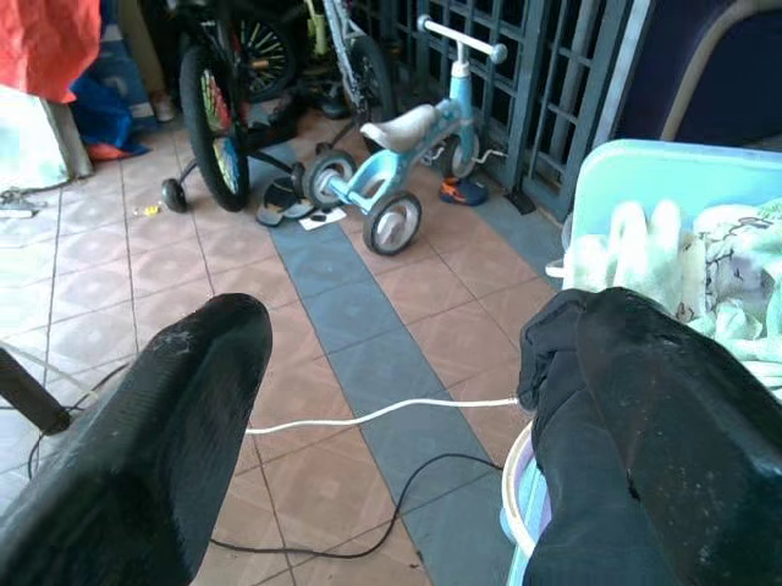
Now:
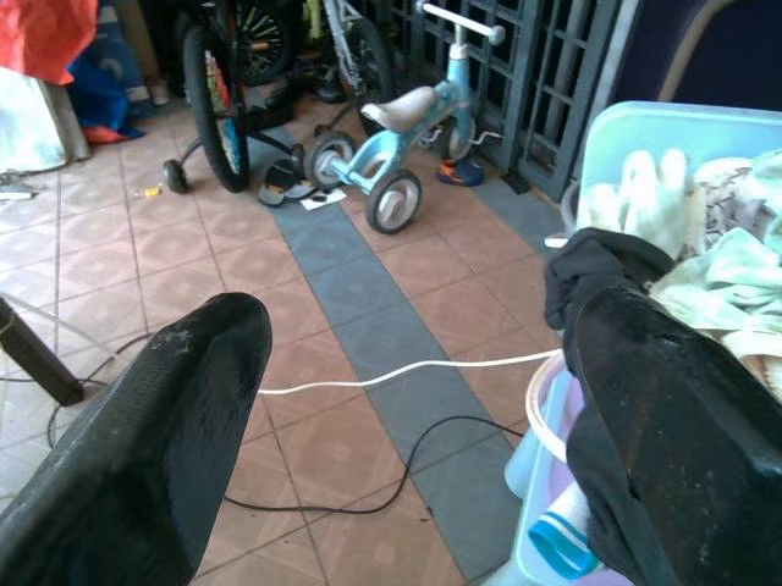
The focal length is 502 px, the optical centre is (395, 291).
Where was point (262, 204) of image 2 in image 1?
[260, 224]
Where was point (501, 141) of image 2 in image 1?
[505, 159]
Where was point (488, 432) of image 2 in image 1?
[482, 471]
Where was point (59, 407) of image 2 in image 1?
[42, 436]
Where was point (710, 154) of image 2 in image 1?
[712, 200]
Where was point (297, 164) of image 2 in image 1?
[296, 183]
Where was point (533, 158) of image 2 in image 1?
[538, 176]
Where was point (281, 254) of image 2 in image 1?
[278, 276]
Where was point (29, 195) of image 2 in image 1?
[30, 213]
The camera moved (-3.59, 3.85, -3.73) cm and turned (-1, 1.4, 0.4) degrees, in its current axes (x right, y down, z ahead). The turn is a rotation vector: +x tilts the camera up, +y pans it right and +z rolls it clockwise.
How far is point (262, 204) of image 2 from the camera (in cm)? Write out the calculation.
Match in image 1: (260, 224)
Lens distortion: small
Without the rotation = (260, 224) rotated by (1, -1.4, -0.4) degrees = (246, 216)
Shift in x = 246 - 262 = -16 px
Pixels from centre = 246 - 395 = -149 px
Depth = (focal length * move right - pixels from centre * move ahead) / shift = (502 * (-3.59) - (-149) * (-3.73)) / (-16) = (-1802.18 - 555.77) / (-16) = -2357.95 / (-16) = 147.4 cm
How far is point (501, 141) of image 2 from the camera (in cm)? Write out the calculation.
Match in image 1: (505, 159)
Lens distortion: small
Without the rotation = (505, 159) rotated by (1, -1.4, -0.4) degrees = (492, 150)
Shift in x = 492 - 501 = -9 px, too small to triangulate
Estimated depth ≈ 151.1 cm
